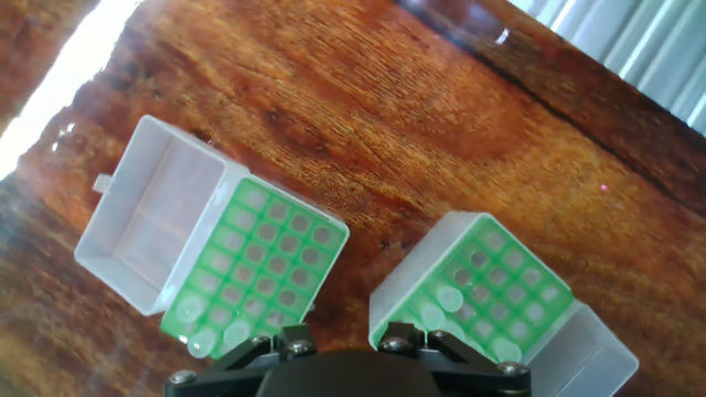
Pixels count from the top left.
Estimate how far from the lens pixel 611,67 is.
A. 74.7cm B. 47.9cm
B. 47.9cm
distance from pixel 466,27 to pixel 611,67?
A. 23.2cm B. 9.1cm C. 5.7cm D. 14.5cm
D. 14.5cm
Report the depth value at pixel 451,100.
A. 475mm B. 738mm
A. 475mm
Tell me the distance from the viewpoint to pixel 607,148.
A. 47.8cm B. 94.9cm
A. 47.8cm
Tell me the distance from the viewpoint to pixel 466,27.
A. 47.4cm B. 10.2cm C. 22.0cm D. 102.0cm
A. 47.4cm
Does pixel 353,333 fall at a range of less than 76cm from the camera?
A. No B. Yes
B. Yes
